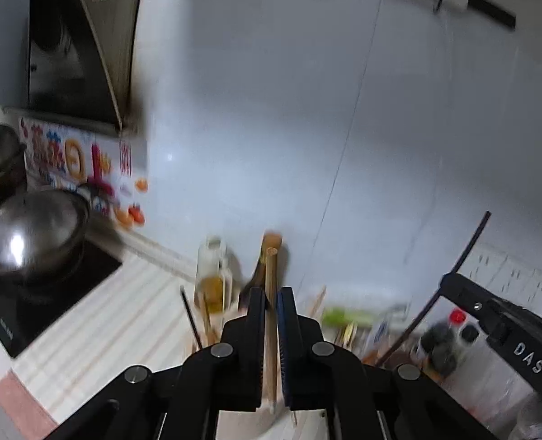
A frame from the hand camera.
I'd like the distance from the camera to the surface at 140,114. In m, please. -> 0.510 meters
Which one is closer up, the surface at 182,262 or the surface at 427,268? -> the surface at 427,268
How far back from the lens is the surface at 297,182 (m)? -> 0.462 meters
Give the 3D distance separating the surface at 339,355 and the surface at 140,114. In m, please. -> 0.590 meters
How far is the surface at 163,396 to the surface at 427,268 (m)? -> 0.494 meters
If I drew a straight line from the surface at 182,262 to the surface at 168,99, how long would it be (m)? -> 0.385 meters
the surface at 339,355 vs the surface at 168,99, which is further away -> the surface at 168,99
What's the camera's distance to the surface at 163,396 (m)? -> 0.061 meters
